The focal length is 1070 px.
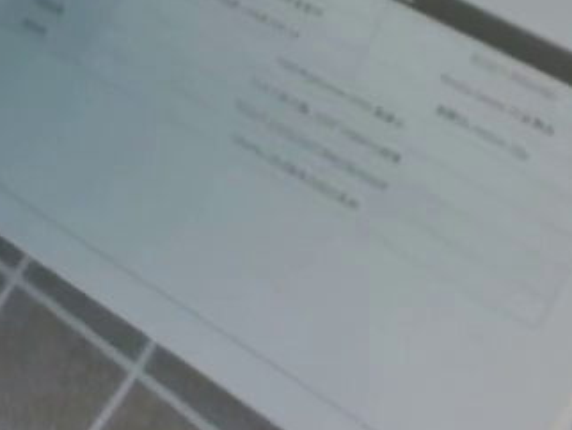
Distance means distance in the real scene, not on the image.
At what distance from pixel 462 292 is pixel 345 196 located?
36 millimetres

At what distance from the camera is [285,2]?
0.277 metres

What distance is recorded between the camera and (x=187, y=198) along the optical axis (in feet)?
0.898

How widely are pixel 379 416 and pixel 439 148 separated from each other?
0.065 metres

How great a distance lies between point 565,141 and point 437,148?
29mm

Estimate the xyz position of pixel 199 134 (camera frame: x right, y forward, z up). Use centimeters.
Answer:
(-2.2, 27.6, 2.1)

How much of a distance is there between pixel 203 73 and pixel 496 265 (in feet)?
0.292

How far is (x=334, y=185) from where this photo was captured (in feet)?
0.865

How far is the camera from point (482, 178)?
10.14 inches

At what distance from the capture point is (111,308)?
0.910 ft

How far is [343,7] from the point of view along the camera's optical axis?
27.2 cm

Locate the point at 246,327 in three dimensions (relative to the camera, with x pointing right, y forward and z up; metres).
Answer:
(-0.010, 0.265, -0.028)

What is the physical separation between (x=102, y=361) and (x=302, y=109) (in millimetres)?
94

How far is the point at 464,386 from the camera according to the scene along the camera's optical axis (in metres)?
0.252

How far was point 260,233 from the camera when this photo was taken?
0.267 meters

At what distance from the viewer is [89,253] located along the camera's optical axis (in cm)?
28.1

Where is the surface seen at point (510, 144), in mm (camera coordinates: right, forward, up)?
(53, 258, 17)

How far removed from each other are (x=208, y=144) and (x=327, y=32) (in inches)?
1.63
